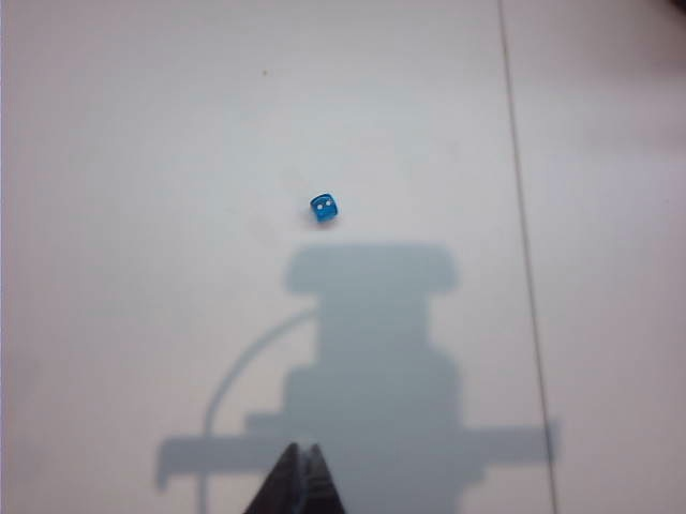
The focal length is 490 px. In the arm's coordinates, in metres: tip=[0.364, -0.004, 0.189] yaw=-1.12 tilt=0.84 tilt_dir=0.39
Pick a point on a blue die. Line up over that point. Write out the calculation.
Blue die: pixel (325, 209)
Where the gripper would land: (313, 416)
Gap right in the picture ≈ 0.002 m
Gap up in the picture ≈ 0.102 m
Picture right, in the arm's axes = (cos(yaw), sin(yaw)) = (cos(-1.12), sin(-1.12)) = (0.436, -0.900)
Picture up, in the arm's axes = (-sin(yaw), cos(yaw)) = (0.900, 0.436)
Move = gap right × picture right + gap up × picture up = 0.002 × (0.436, -0.900) + 0.102 × (0.900, 0.436) = (0.093, 0.043) m
New position = tip + move = (0.364, -0.004) + (0.093, 0.043) = (0.457, 0.039) m
Length of the move = √(0.093² + 0.043²) = 0.102 m
Lined up already (within 0.02 m)? 0.102 ≥ 0.02, so no
